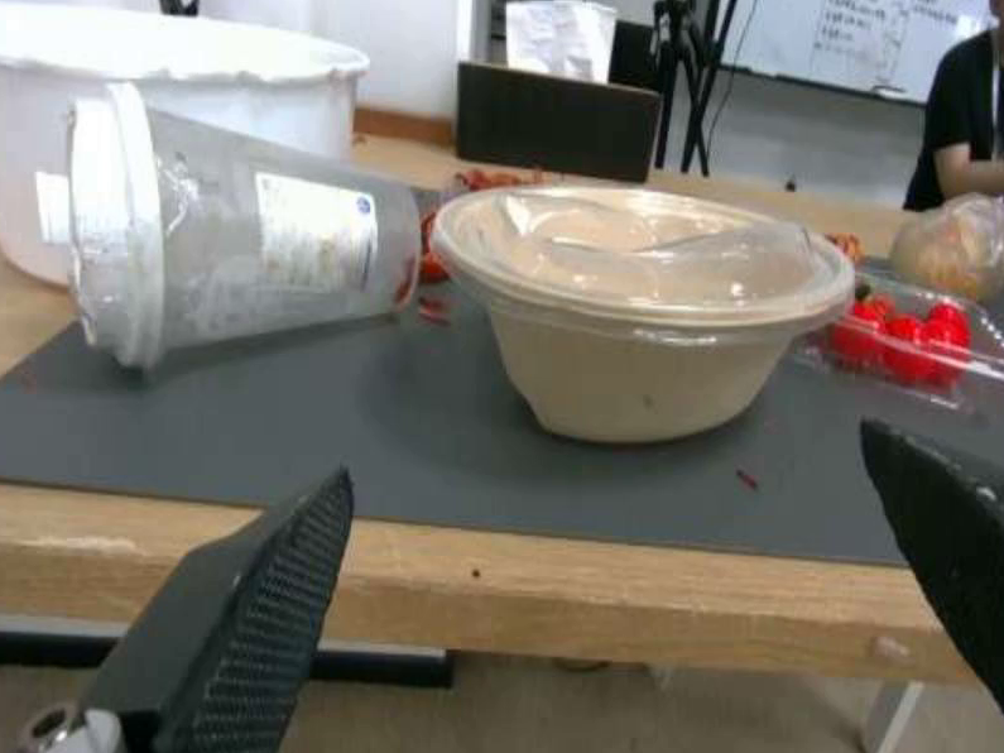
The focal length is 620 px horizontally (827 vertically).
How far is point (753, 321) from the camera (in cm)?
23.0
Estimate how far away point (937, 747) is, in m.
1.200
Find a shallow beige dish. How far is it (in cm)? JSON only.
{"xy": [654, 349], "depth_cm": 23.9}
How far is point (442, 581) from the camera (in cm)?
21.7
